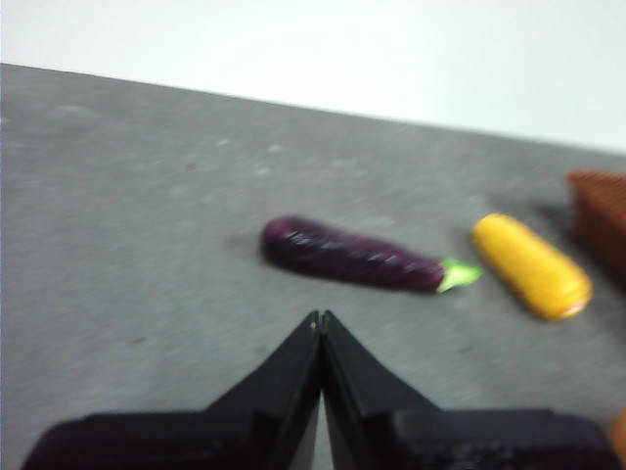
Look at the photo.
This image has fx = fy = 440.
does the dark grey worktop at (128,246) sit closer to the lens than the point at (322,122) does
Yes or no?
yes

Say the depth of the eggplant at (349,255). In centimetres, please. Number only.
34.3

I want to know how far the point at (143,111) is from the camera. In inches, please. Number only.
22.7

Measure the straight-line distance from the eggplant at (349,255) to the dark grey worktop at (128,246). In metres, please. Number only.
0.169

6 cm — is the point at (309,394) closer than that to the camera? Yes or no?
no

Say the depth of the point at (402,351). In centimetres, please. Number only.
30.3

